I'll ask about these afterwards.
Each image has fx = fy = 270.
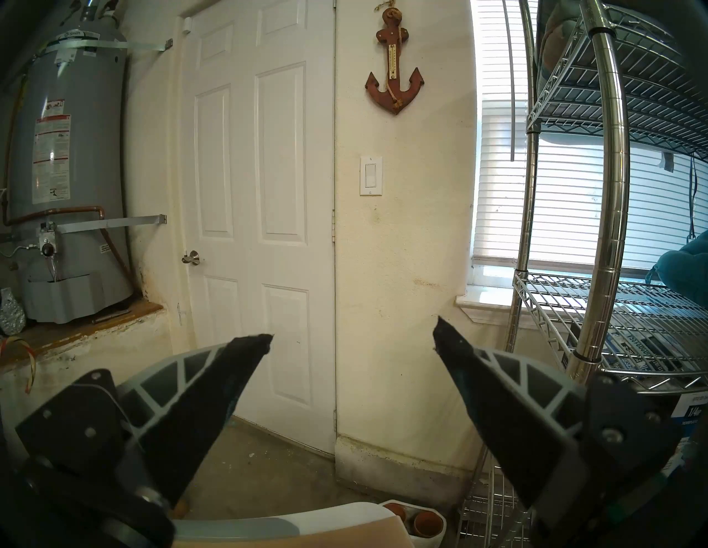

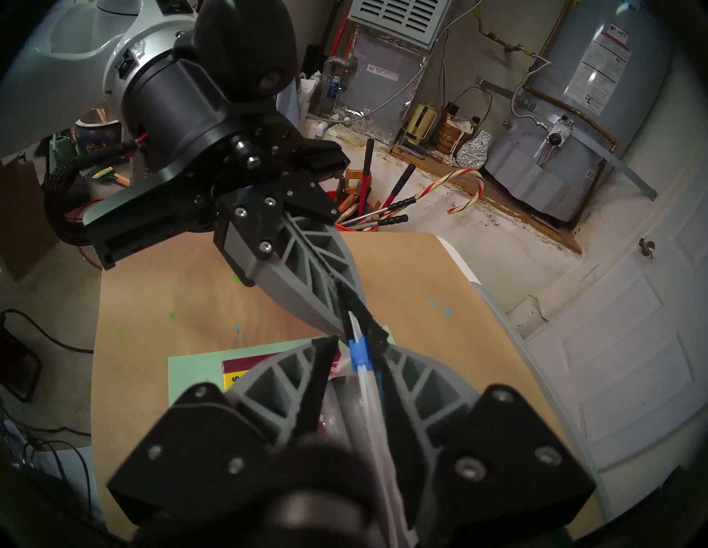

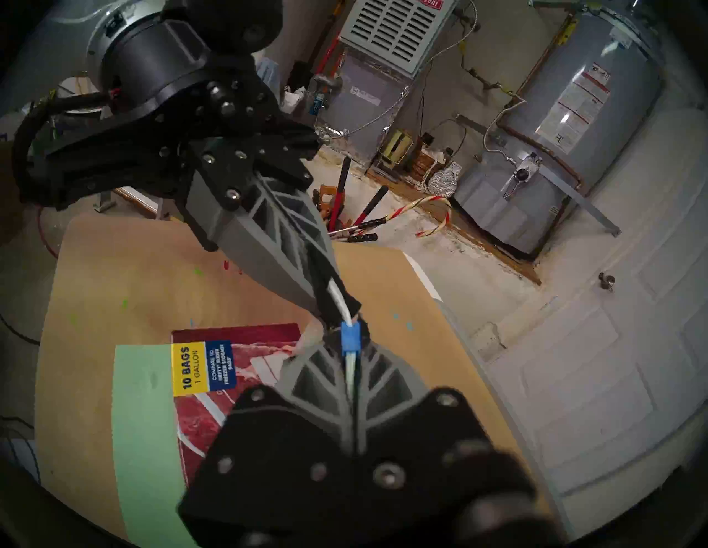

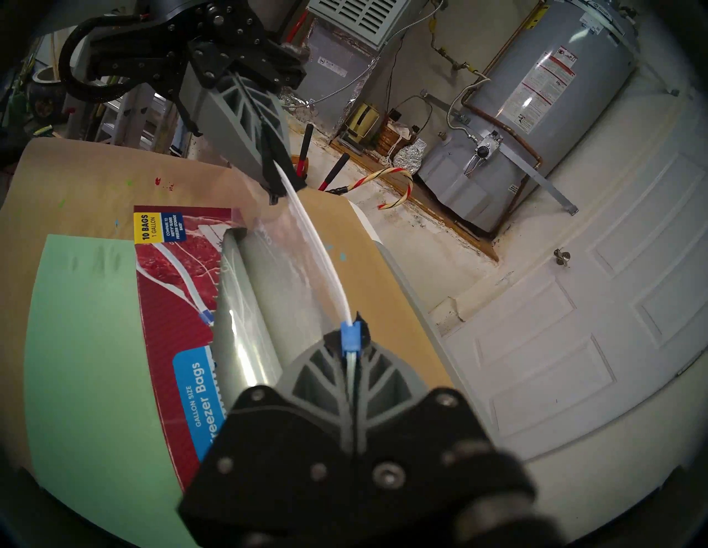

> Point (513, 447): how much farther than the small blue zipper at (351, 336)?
It's 77.5 centimetres deeper.
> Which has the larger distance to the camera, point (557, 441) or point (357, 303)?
point (557, 441)
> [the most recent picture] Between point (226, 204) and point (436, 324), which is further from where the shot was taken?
My answer is point (436, 324).
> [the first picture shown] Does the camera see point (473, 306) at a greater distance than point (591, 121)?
Yes
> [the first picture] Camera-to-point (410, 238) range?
It's roughly 77.0 centimetres from the lens.
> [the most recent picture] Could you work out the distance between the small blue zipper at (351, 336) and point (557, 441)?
About 109.2 centimetres apart.
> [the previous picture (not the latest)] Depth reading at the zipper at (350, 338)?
It's roughly 11.2 centimetres from the lens.
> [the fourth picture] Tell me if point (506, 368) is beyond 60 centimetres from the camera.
Yes
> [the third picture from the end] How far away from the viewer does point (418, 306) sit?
It's 34.0 centimetres away.
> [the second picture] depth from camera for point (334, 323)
Point (334, 323) sits about 12.9 centimetres away.
